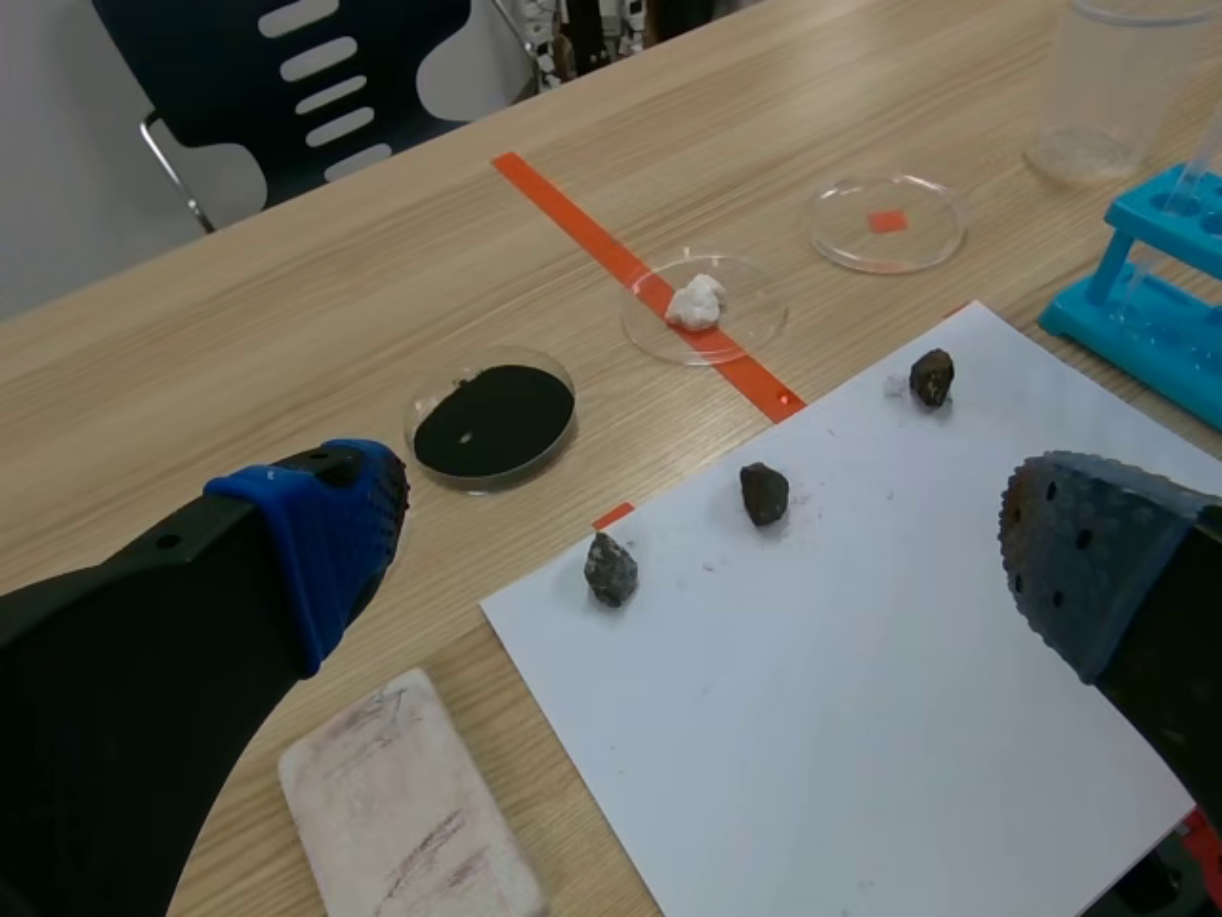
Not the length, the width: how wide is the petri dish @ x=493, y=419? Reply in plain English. Something like 8.9 cm.
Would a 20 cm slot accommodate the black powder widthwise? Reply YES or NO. YES.
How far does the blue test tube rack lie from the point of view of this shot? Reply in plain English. The camera is 34.9 cm from the blue test tube rack.
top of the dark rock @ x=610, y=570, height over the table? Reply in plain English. Its top is 2.2 cm up.
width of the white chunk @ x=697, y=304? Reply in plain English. Around 2.5 cm, I'd say.
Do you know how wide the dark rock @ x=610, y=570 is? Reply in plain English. Roughly 2.4 cm.
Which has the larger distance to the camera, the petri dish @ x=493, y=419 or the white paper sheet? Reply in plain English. Probably the petri dish.
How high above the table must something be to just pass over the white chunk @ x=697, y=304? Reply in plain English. Its top is 1.5 cm up.
